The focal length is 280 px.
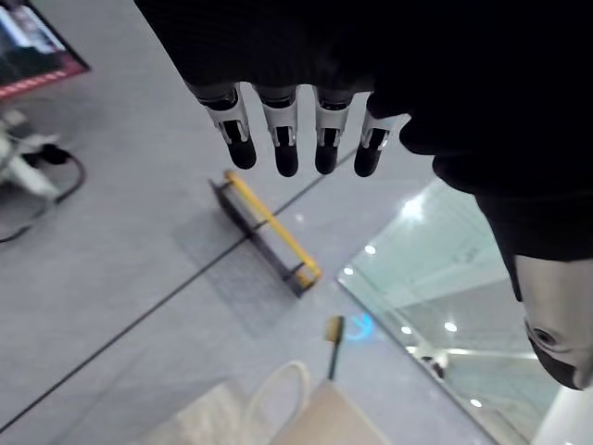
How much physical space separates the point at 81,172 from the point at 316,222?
0.565 m

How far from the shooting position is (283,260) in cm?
62.6

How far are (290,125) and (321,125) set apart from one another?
0.119 feet

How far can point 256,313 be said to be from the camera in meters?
0.574

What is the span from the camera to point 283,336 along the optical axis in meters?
0.563

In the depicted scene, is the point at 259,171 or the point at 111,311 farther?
the point at 259,171

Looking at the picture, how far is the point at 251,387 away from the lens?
0.520 meters

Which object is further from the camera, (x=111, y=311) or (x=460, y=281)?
(x=460, y=281)

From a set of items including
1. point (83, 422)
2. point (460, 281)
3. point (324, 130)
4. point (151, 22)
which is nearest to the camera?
point (151, 22)

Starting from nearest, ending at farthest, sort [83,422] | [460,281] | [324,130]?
[324,130]
[83,422]
[460,281]

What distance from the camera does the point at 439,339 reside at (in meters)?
0.588

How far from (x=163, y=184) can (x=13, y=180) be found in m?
0.262

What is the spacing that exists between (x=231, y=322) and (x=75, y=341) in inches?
11.04

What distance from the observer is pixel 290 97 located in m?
0.138

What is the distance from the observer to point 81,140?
0.692 meters

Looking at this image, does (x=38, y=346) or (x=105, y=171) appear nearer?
(x=38, y=346)

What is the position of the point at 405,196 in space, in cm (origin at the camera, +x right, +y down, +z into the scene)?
(25.9, -8.9, 73.0)

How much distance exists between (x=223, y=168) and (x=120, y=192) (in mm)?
240

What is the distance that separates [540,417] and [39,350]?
0.954 metres

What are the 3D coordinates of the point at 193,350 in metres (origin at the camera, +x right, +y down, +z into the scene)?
(-0.215, 0.229, 0.533)

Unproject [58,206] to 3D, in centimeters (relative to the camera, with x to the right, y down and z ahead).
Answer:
(-54.5, -5.3, 61.6)

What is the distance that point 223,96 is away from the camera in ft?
0.443

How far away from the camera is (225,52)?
0.069 metres
